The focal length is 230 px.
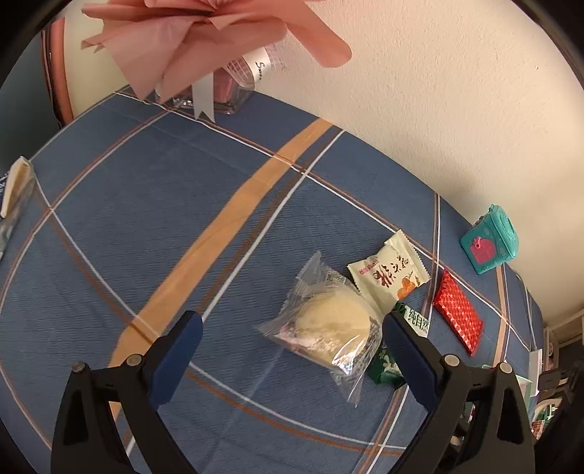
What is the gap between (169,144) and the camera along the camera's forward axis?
224 millimetres

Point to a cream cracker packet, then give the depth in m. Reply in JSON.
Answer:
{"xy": [389, 275], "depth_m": 0.195}

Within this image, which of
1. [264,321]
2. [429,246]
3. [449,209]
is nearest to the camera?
[264,321]

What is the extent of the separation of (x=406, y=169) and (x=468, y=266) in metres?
0.19

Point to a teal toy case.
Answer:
(491, 243)

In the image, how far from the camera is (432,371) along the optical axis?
60mm

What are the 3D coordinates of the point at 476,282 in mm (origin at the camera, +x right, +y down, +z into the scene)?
(287, 49, 258)

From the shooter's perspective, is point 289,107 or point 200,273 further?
point 289,107

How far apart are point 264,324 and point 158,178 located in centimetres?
18.3

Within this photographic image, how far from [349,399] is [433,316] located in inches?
5.29

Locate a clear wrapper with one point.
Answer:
[330, 323]

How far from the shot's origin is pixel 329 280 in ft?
0.52

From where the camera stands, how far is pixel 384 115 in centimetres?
27.8

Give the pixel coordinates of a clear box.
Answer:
(226, 97)

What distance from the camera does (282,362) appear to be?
0.517 feet

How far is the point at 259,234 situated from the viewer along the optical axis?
0.659 feet

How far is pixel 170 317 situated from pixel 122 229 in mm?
97

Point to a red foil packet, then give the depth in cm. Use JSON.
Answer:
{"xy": [458, 314], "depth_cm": 20.8}

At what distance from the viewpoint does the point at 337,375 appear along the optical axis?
14.4cm

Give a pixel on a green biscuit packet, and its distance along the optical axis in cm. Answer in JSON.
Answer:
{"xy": [387, 365], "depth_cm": 15.1}

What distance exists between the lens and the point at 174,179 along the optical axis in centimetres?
20.4

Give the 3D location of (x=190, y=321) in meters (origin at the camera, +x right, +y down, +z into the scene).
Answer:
(-0.046, 0.032, 0.092)

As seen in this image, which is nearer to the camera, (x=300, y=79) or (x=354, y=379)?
(x=354, y=379)
